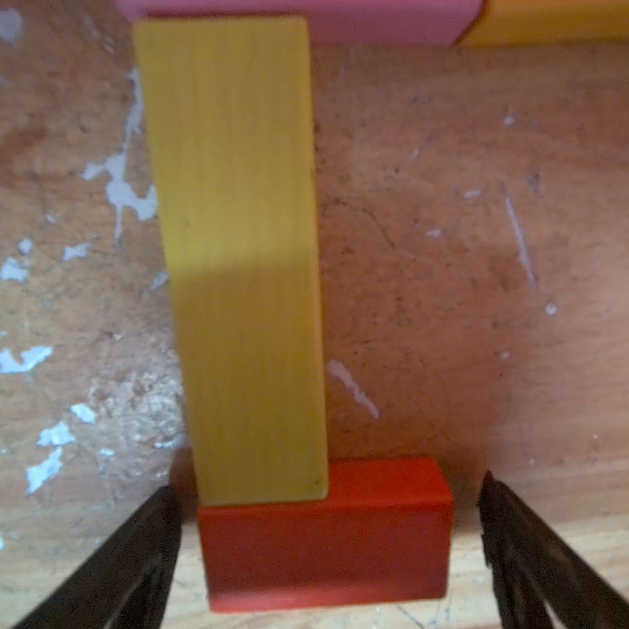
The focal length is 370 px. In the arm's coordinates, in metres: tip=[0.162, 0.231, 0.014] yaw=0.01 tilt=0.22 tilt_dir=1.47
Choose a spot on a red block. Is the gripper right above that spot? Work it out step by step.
Red block: at (322, 537)
Where the gripper would land: (334, 506)
Gap right in the picture ≈ -0.003 m
Gap up in the picture ≈ 0.001 m
Picture right, in the arm's axes = (cos(yaw), sin(yaw)) = (cos(0.01), sin(0.01)) = (1.000, 0.010)
Picture up, in the arm's axes = (-sin(yaw), cos(yaw)) = (-0.010, 1.000)
Move = gap right × picture right + gap up × picture up = -0.003 × (1.000, 0.010) + 0.001 × (-0.010, 1.000) = (-0.003, 0.001) m
New position = tip + move = (0.162, 0.231) + (-0.003, 0.001) = (0.159, 0.232) m
Length of the move = √((-0.003)² + 0.001²) = 0.003 m
Lined up (within 0.02 m)? 0.003 < 0.02, so yes
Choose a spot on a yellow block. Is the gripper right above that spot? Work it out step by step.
Yellow block: at (238, 260)
Where the gripper would land: (334, 506)
Gap right in the picture ≈ -0.020 m
Gap up in the picture ≈ 0.061 m
Picture right, in the arm's axes = (cos(yaw), sin(yaw)) = (cos(0.01), sin(0.01)) = (1.000, 0.010)
Picture up, in the arm's axes = (-sin(yaw), cos(yaw)) = (-0.010, 1.000)
Move = gap right × picture right + gap up × picture up = -0.020 × (1.000, 0.010) + 0.061 × (-0.010, 1.000) = (-0.021, 0.061) m
New position = tip + move = (0.162, 0.231) + (-0.021, 0.061) = (0.141, 0.292) m
Length of the move = √((-0.021)² + 0.061²) = 0.065 m
Lined up (within 0.02 m)? 0.065 ≥ 0.02, so no
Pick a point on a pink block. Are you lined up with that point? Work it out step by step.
Pink block: at (300, 2)
Where the gripper would land: (334, 506)
Gap right in the picture ≈ -0.007 m
Gap up in the picture ≈ 0.102 m
Picture right, in the arm's axes = (cos(yaw), sin(yaw)) = (cos(0.01), sin(0.01)) = (1.000, 0.010)
Picture up, in the arm's axes = (-sin(yaw), cos(yaw)) = (-0.010, 1.000)
Move = gap right × picture right + gap up × picture up = -0.007 × (1.000, 0.010) + 0.102 × (-0.010, 1.000) = (-0.008, 0.102) m
New position = tip + move = (0.162, 0.231) + (-0.008, 0.102) = (0.154, 0.333) m
Length of the move = √((-0.008)² + 0.102²) = 0.102 m
Lined up (within 0.02 m)? 0.102 ≥ 0.02, so no
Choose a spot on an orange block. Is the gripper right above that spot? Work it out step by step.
Orange block: at (597, 7)
Where the gripper would land: (334, 506)
Gap right in the picture ≈ 0.045 m
Gap up in the picture ≈ 0.103 m
Picture right, in the arm's axes = (cos(yaw), sin(yaw)) = (cos(0.01), sin(0.01)) = (1.000, 0.010)
Picture up, in the arm's axes = (-sin(yaw), cos(yaw)) = (-0.010, 1.000)
Move = gap right × picture right + gap up × picture up = 0.045 × (1.000, 0.010) + 0.103 × (-0.010, 1.000) = (0.044, 0.103) m
New position = tip + move = (0.162, 0.231) + (0.044, 0.103) = (0.206, 0.334) m
Length of the move = √(0.044² + 0.103²) = 0.112 m
Lined up (within 0.02 m)? 0.112 ≥ 0.02, so no
